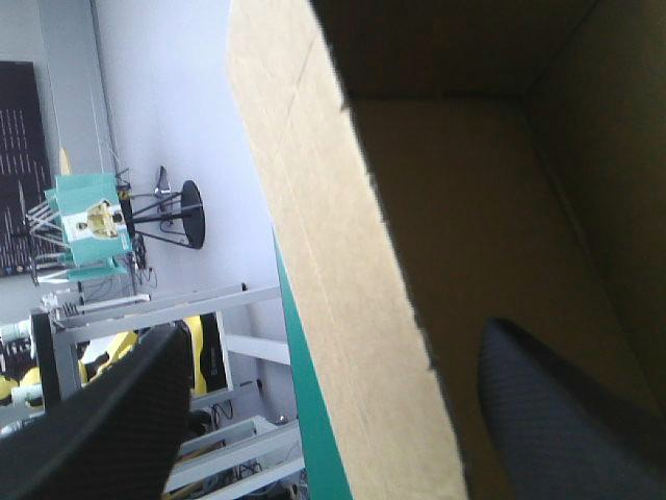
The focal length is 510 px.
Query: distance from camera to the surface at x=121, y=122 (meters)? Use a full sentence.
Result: Relative to the camera, the surface at x=121, y=122 sits at a depth of 5.223 m.
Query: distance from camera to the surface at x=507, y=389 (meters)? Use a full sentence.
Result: Relative to the camera, the surface at x=507, y=389 sits at a depth of 0.103 m.
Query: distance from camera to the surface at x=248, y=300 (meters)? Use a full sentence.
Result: Relative to the camera, the surface at x=248, y=300 sits at a depth of 2.240 m.
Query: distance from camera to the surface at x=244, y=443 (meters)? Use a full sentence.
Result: Relative to the camera, the surface at x=244, y=443 sits at a depth of 2.137 m.
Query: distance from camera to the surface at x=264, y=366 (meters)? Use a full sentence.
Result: Relative to the camera, the surface at x=264, y=366 sits at a depth of 2.955 m.
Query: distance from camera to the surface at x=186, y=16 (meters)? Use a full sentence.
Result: Relative to the camera, the surface at x=186, y=16 sits at a depth of 3.472 m.
